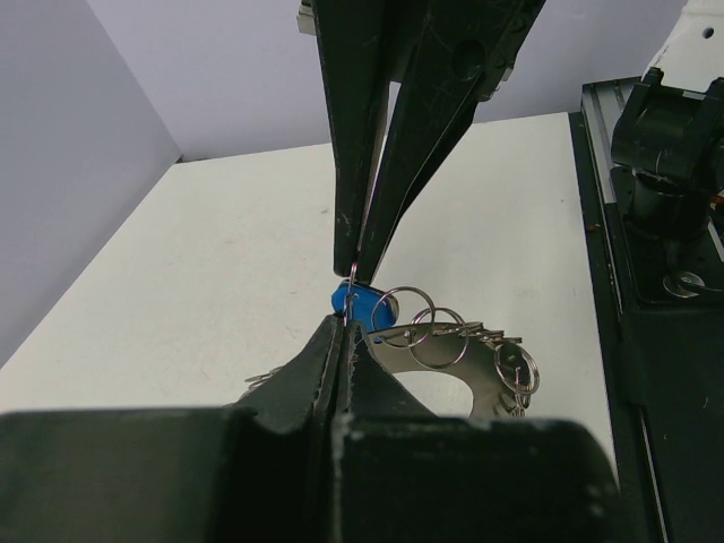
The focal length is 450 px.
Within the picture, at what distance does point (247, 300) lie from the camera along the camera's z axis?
53.1cm

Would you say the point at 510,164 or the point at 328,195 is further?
the point at 328,195

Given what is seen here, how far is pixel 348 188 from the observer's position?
13.5 centimetres

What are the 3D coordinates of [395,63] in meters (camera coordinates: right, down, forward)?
(0.010, -0.058, 0.120)

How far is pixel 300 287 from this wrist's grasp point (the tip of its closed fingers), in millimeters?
378

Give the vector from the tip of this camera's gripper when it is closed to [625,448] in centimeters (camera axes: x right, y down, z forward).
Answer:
(19.7, 10.7, 16.9)

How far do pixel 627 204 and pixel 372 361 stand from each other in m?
0.458

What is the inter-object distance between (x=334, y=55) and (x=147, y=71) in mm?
833

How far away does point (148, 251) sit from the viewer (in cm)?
66.5

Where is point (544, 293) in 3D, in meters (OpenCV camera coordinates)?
(0.177, 0.016, 0.425)

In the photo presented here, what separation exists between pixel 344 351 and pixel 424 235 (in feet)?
1.399

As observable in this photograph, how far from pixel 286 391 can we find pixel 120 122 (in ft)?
2.770

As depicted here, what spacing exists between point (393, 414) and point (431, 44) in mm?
86

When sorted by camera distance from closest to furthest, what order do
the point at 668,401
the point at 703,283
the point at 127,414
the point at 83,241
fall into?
the point at 127,414, the point at 668,401, the point at 703,283, the point at 83,241

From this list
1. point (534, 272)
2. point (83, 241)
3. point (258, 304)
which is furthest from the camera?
point (83, 241)

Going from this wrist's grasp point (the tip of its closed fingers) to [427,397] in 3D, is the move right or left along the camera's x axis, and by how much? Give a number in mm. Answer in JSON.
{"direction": "right", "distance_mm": 63}

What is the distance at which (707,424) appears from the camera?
311mm

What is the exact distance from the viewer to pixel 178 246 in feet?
2.145

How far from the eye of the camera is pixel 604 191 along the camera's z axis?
0.492 meters

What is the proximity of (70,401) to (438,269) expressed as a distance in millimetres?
436

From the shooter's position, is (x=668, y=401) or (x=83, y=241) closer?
(x=668, y=401)

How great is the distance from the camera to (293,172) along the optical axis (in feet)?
2.328

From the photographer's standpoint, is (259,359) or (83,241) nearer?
(259,359)

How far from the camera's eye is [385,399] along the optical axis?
8.1 centimetres

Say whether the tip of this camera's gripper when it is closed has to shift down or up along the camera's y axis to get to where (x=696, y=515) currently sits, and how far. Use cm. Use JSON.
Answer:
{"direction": "down", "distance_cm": 13.4}

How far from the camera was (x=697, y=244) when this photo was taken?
401mm

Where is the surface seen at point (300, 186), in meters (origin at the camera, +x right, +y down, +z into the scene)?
(-0.090, -0.137, 0.675)
